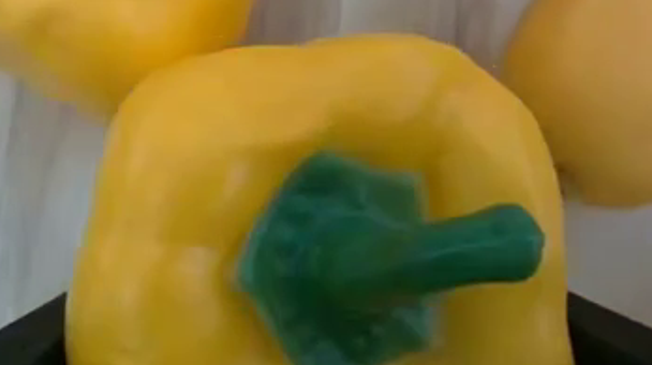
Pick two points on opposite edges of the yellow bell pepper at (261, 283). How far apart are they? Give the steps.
Real size ≈ 6.2 cm
Endpoints: (74, 283), (564, 283)
Size in pixels = 564 - 74 = 490 px
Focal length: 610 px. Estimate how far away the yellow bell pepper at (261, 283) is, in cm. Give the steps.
Distance = focal length * real size / size in pixels = 610 * 6.2 / 490 = 7.7 cm
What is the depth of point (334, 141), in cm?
7.5
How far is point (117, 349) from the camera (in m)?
0.07
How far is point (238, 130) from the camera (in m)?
0.07
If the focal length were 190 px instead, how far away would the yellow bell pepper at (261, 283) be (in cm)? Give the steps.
Distance = focal length * real size / size in pixels = 190 * 6.2 / 490 = 2.4 cm
